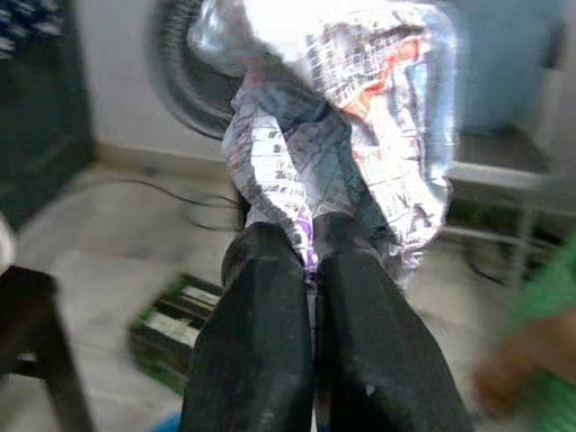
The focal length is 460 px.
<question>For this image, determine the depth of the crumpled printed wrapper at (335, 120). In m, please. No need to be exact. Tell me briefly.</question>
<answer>The estimated depth of the crumpled printed wrapper at (335, 120) from the camera is 0.10 m.</answer>
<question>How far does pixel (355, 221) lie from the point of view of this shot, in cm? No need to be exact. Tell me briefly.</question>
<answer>The distance from the camera to pixel (355, 221) is 10 cm.</answer>
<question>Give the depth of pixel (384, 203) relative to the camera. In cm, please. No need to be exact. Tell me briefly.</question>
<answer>From the viewpoint of this photo, pixel (384, 203) is 10 cm away.</answer>
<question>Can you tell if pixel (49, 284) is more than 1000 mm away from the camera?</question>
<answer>no</answer>
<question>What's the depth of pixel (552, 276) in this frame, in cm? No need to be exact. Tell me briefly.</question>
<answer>Pixel (552, 276) has a depth from the camera of 99 cm.</answer>
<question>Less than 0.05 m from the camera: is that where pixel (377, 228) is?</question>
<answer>no</answer>
